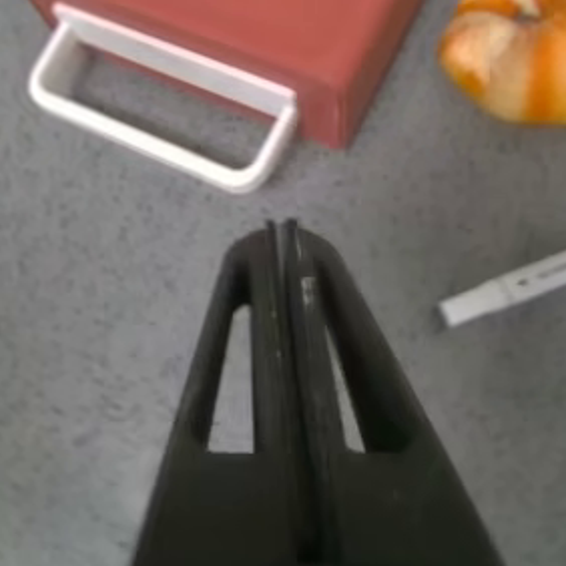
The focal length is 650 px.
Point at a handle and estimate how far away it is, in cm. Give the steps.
Position in the image: (83, 29)
Endpoints: (140, 153), (182, 49)
Size in the image = √((182 − 140)² + (153 − 49)²) = 112 px
Real size ≈ 5.7 cm
Depth = focal length × real size ÷ size in the image = 650 × 5.7 ÷ 112 = 33.1 cm
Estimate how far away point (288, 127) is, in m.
0.333
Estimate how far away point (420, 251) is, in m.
0.346
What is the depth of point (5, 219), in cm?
39.7
